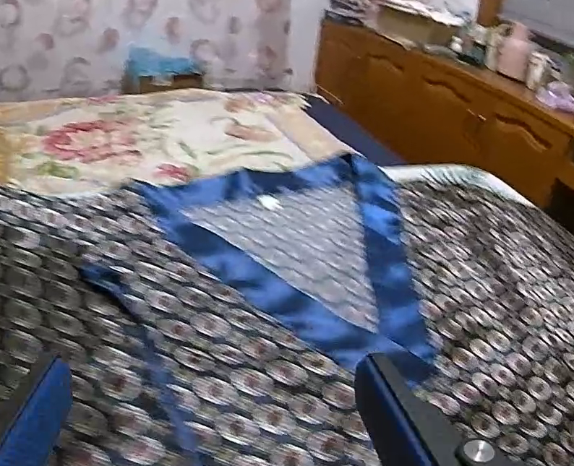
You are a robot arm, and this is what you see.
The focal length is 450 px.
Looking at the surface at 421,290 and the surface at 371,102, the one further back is the surface at 371,102.
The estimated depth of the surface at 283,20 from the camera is 2.14 m.
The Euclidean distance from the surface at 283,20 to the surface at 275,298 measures 2.18 m.
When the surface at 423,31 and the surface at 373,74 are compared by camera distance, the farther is the surface at 373,74.
